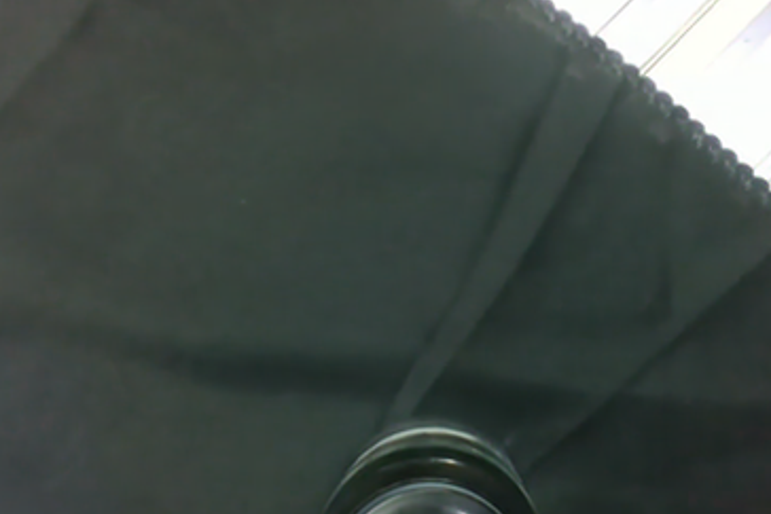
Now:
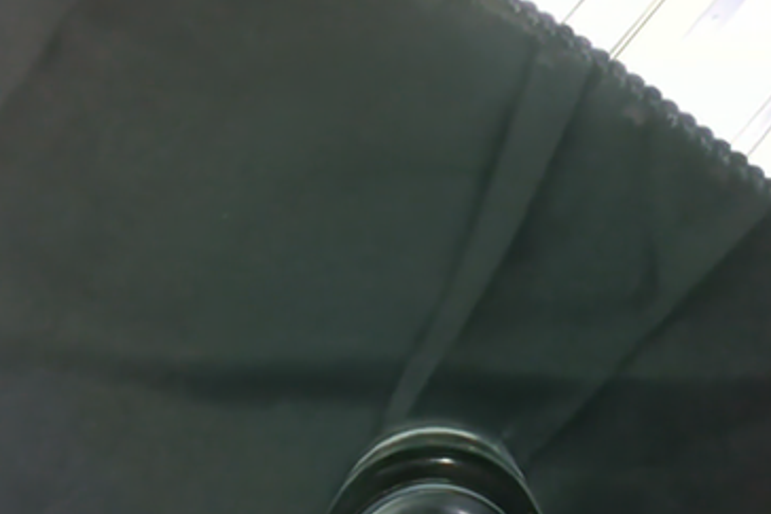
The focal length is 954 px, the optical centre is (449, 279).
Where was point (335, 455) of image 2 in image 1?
[335, 450]
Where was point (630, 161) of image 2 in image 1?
[651, 179]
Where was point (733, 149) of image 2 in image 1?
[756, 174]
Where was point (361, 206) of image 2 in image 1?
[380, 203]
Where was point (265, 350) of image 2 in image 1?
[273, 339]
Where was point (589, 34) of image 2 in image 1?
[622, 49]
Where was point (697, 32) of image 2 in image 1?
[729, 56]
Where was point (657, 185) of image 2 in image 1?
[677, 204]
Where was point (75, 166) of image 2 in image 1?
[97, 140]
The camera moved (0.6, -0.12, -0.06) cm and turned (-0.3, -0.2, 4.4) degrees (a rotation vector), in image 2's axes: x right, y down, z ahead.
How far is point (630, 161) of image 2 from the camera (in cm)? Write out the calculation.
Same point in image 1: (651, 179)
Lens distortion: small
With the camera's turn undone = (651, 179) rotated by (0.3, 0.2, -4.4) degrees = (646, 159)
Parallax in x = 646 - 630 = 16 px
Pixels from centre = 646 - 449 = 197 px
Depth = (focal length × move right - pixels from centre × move ahead) / parallax = (954 × 0.6 - 197 × (-0.06)) / 16 = (572.4 - (-11.82)) / 16 = 584.22 / 16 = 36.5 cm
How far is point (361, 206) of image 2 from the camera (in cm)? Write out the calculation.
Same point in image 1: (380, 203)
Lens distortion: small
With the camera's turn undone = (380, 203) rotated by (0.3, 0.2, -4.4) degrees = (377, 203)
Parallax in x = 377 - 361 = 16 px
Pixels from centre = 377 - 449 = -72 px
Depth = (focal length × move right - pixels from centre × move ahead) / parallax = (954 × 0.6 - (-72) × (-0.06)) / 16 = (572.4 - 4.32) / 16 = 568.08 / 16 = 35.5 cm
